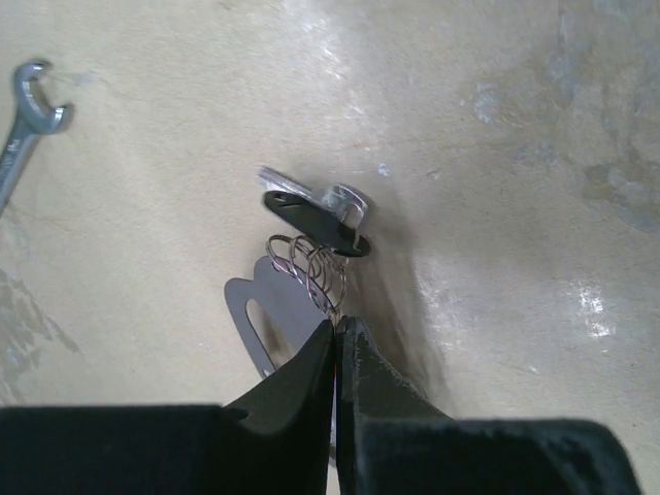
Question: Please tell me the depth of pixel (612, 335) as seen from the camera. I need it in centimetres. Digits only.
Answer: 14.9

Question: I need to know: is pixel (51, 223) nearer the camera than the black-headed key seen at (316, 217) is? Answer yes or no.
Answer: no

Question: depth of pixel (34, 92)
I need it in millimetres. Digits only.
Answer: 242

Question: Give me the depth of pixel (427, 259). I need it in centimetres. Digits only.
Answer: 17.2

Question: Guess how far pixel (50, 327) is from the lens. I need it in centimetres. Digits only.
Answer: 33.1

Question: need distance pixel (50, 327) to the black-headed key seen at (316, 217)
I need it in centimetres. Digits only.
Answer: 25.7

